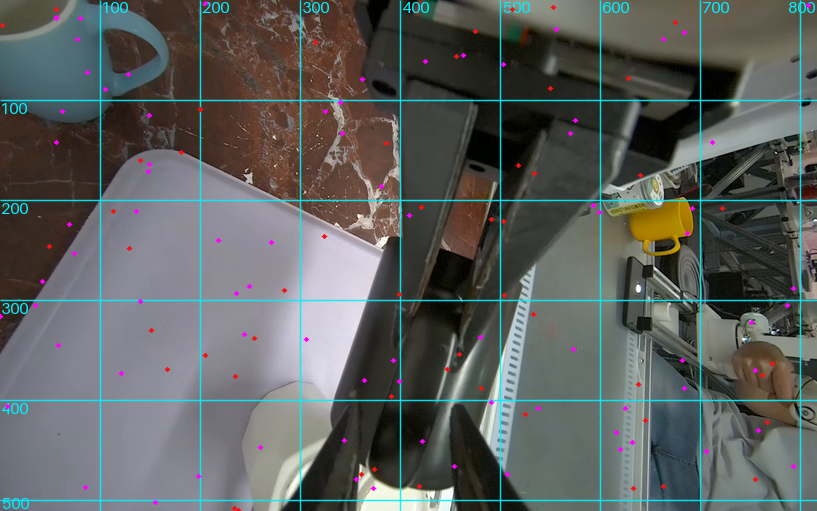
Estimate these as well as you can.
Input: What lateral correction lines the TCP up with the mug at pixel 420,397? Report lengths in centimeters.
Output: Right 0.4 cm
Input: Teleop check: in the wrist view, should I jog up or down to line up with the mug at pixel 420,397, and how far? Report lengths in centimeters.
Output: Up 0.9 cm
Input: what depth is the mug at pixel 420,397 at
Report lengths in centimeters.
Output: 9.1 cm
